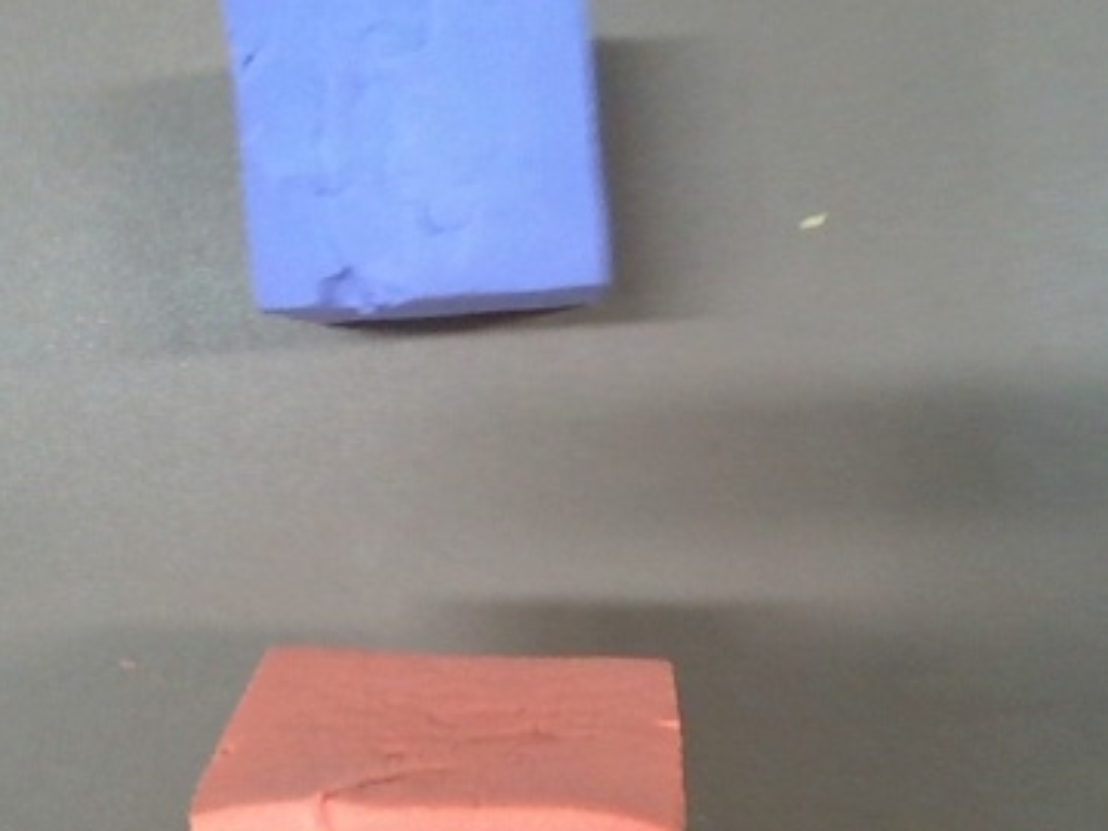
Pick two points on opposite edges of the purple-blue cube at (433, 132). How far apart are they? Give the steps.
Physical size ~ 6.1 cm
Opposite edges: (241, 151), (594, 117)
Size in pixels = sqrt((594 - 241)**2 + (151 - 117)**2) = 355 px
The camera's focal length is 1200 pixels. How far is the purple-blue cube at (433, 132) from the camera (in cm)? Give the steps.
Depth = focal length * physical size / size in pixels = 1200 * 6.1 / 355 = 20.6 cm
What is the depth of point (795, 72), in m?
0.257
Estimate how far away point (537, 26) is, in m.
0.201
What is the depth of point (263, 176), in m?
0.205
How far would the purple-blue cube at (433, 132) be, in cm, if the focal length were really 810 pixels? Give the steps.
Depth = focal length * physical size / size in pixels = 810 * 6.1 / 355 = 13.9 cm
